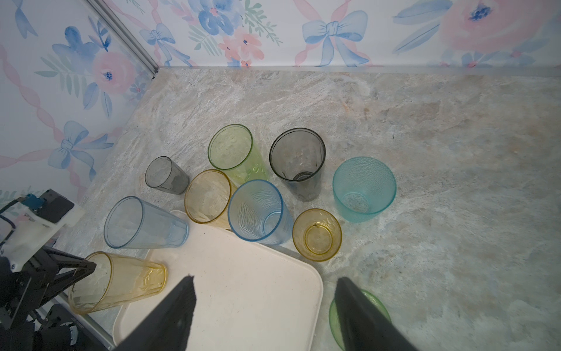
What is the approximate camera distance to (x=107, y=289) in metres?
0.30

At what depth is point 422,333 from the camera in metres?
0.29

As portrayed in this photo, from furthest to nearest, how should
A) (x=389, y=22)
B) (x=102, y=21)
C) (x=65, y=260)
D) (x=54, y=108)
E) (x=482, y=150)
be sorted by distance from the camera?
(x=102, y=21)
(x=54, y=108)
(x=389, y=22)
(x=482, y=150)
(x=65, y=260)

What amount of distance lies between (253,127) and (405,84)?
0.37 m

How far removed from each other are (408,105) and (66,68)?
924 millimetres

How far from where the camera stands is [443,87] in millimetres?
417

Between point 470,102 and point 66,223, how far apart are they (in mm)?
723

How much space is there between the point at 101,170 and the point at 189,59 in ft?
1.48

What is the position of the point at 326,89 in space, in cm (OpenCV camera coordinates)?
(14.8, -20.5, 49.8)

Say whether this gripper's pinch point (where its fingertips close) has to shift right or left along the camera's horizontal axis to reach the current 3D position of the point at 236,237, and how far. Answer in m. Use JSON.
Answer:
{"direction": "left", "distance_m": 0.068}

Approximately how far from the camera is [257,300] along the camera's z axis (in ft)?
1.18

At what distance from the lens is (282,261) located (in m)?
0.37

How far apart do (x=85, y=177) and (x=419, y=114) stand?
974 millimetres

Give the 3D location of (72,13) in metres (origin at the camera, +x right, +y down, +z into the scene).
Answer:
(-0.569, -0.441, 0.572)

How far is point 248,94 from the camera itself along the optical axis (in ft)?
1.86

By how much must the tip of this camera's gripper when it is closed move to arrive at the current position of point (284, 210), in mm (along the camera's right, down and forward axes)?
(22, -5, 181)

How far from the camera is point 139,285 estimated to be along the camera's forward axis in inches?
14.03

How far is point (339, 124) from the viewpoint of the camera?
452 millimetres

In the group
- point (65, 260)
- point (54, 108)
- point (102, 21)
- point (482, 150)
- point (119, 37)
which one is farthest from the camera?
point (119, 37)

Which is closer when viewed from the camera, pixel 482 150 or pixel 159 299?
pixel 482 150

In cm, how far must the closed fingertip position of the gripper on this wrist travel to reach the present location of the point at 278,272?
29.8

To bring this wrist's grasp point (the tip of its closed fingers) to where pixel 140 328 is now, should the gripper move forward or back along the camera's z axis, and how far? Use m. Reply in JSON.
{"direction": "back", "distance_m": 0.030}

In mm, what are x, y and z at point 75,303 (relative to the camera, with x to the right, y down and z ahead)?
(-289, 180, 295)

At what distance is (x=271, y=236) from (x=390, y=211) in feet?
0.78

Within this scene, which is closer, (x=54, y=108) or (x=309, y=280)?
(x=309, y=280)

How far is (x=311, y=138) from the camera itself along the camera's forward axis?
0.31 meters
